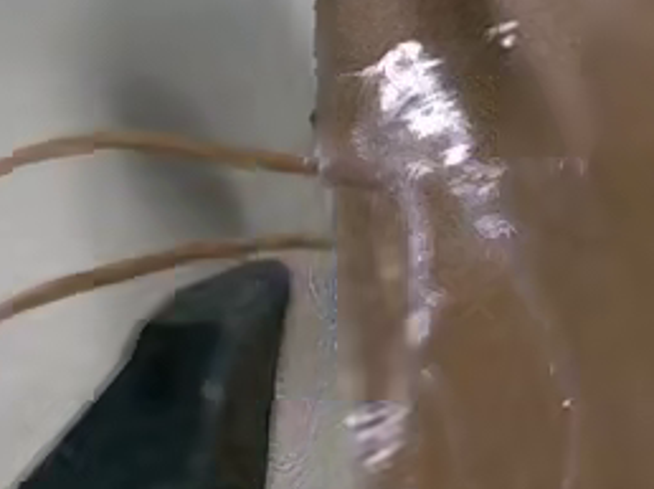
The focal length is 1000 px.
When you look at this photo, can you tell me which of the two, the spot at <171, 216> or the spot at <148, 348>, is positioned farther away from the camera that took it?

The spot at <171, 216>.

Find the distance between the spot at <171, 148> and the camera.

11 inches.

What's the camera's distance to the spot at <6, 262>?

10 inches.

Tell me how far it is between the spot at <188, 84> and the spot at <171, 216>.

2 inches.

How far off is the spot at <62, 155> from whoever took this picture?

11 inches.

